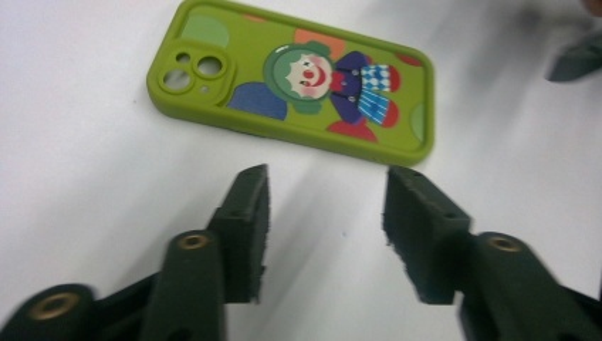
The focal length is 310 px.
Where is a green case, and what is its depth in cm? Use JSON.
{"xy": [264, 74], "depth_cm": 16.4}
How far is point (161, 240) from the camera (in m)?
0.137
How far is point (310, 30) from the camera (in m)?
0.179
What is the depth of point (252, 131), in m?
0.158
